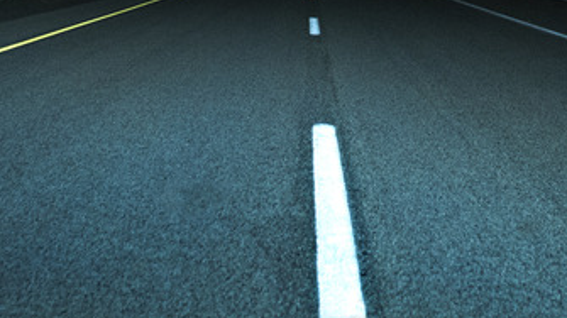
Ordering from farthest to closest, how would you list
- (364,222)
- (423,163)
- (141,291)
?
(423,163), (364,222), (141,291)

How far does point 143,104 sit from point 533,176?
3.39 m

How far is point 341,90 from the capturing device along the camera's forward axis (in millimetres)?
7337

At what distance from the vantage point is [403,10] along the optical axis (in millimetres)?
16523

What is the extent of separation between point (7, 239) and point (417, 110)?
3.74 m

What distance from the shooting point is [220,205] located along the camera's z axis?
4034 mm

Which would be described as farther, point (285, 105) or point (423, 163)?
point (285, 105)

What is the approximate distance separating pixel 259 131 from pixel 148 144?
2.71 feet

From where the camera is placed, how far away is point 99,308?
2869 millimetres

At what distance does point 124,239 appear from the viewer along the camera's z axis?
3564mm

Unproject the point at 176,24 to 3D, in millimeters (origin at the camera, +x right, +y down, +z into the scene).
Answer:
(-1813, -2295, 13455)

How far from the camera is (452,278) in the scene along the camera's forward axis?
124 inches

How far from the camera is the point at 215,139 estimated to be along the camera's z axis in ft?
17.9

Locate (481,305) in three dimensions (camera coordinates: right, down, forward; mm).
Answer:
(711, 521, 2906)

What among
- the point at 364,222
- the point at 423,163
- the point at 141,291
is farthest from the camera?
the point at 423,163

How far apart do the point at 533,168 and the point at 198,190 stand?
201 centimetres

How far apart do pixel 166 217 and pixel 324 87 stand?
12.7 feet

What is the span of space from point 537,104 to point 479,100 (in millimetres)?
483

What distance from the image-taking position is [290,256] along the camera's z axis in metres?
3.34

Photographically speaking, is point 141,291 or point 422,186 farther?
point 422,186

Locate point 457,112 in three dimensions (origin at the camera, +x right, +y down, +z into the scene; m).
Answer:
(1.40, -0.38, 6.39)

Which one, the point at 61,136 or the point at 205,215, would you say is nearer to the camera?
the point at 205,215

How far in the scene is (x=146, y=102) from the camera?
6758mm
